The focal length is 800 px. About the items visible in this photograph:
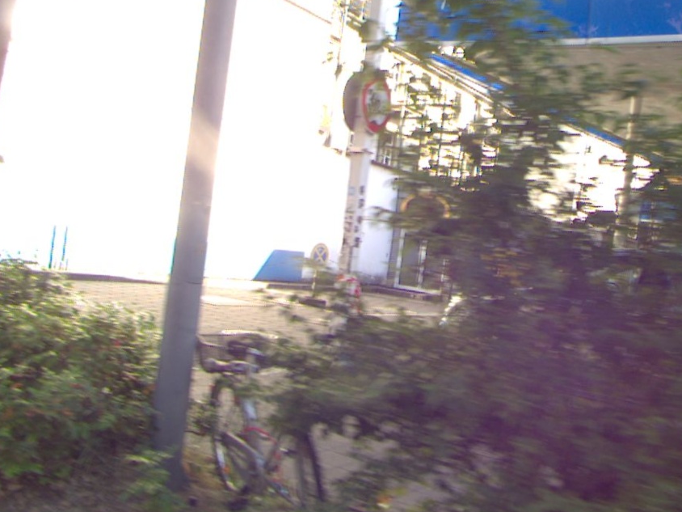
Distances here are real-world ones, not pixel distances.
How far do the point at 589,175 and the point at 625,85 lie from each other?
19.4 inches

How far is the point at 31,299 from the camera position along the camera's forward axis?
498 centimetres

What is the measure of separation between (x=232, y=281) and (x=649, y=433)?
1621 centimetres

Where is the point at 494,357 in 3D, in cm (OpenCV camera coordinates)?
(52, 32, 262)

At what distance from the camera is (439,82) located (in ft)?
10.4

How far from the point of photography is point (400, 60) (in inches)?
118

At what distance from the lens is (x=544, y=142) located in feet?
10.9

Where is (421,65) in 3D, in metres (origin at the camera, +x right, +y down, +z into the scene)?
(0.33, -0.74, 3.21)

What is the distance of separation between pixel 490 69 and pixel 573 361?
1122 millimetres

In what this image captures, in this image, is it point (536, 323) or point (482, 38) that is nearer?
point (536, 323)

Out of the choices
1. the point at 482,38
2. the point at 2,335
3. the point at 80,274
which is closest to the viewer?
the point at 482,38

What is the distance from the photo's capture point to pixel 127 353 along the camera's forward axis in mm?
4978

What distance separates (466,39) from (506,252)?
2.55 ft

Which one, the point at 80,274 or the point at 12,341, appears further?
the point at 80,274

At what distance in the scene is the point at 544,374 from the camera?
2.64m

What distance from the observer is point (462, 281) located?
2945mm

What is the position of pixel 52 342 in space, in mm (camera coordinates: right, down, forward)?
(-1526, 446, 4378)

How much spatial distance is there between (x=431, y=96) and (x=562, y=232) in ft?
2.44

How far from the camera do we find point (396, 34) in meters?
3.29

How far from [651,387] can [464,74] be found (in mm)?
1299

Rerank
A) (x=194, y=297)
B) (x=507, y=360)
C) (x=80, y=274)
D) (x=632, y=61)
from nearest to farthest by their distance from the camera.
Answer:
(x=632, y=61) < (x=507, y=360) < (x=194, y=297) < (x=80, y=274)

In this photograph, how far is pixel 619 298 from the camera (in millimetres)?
3311
